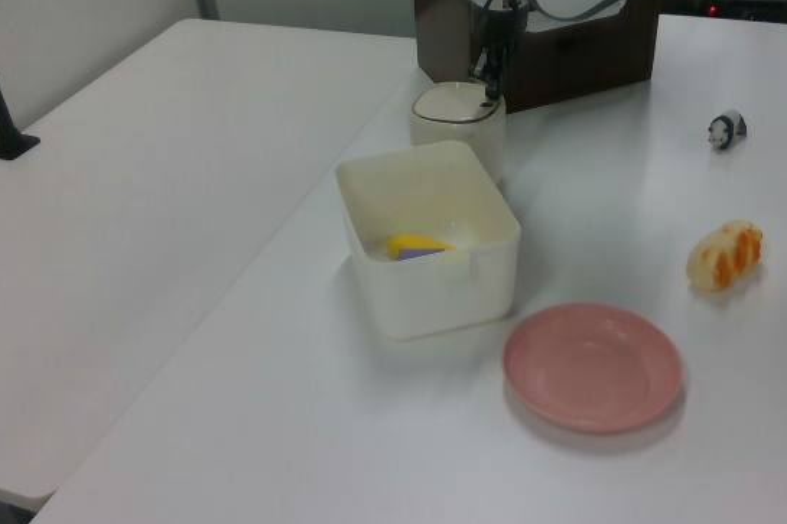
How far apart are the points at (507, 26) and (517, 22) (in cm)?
1.5
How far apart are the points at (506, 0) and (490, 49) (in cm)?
8.6
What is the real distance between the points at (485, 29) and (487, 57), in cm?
4.1
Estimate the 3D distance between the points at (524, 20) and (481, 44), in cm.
6.3
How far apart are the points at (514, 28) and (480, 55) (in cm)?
6.3
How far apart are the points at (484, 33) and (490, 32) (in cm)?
0.9
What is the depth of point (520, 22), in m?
1.128
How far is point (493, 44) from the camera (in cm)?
114.5
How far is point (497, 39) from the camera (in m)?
1.139
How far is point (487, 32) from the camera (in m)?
1.134
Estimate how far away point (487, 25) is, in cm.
112.5
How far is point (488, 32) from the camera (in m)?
1.133
